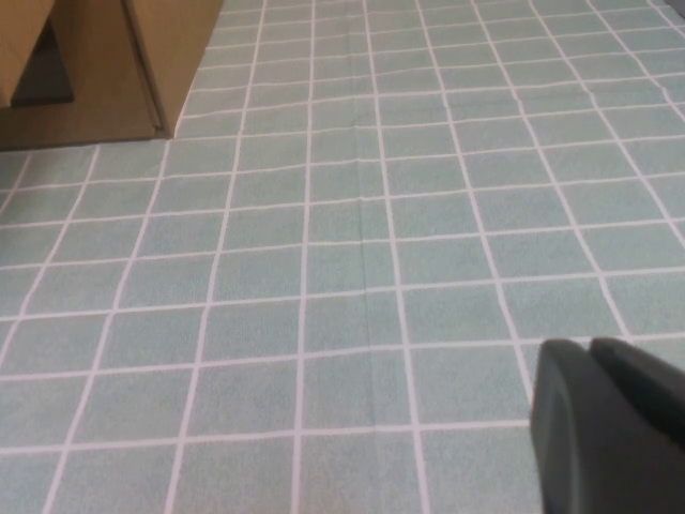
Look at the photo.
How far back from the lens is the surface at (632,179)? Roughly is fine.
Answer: 37 centimetres.
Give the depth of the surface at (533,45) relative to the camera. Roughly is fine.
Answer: 51 centimetres.
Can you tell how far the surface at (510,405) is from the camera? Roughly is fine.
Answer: 26 centimetres.
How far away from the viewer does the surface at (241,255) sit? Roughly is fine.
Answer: 35 centimetres.
